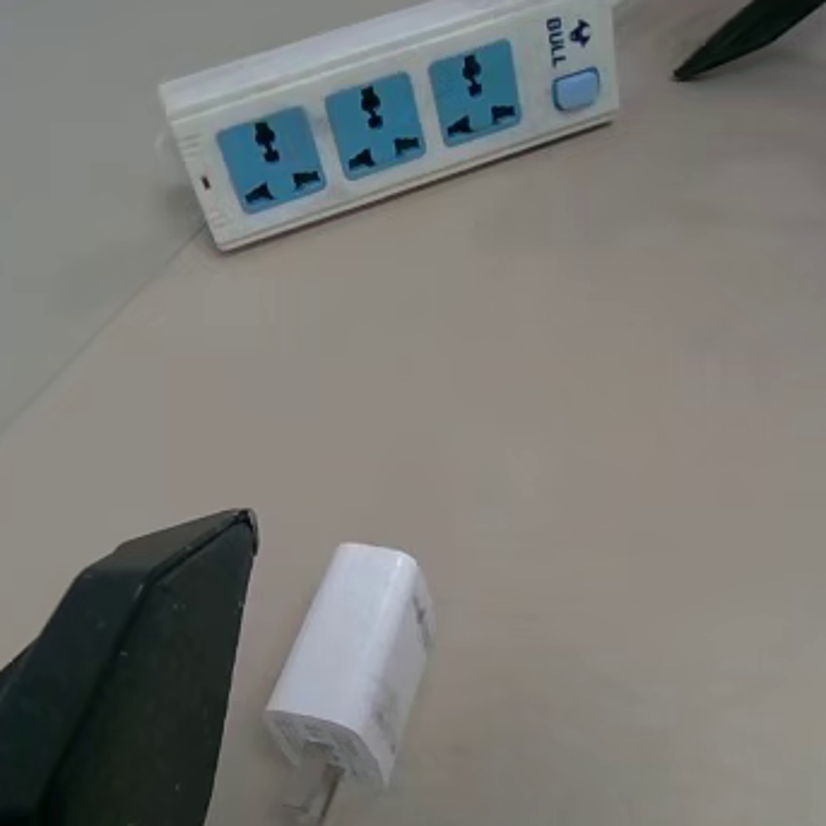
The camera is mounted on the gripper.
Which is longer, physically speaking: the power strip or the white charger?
power strip
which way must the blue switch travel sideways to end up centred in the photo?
left
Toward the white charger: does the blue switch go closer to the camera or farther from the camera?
closer
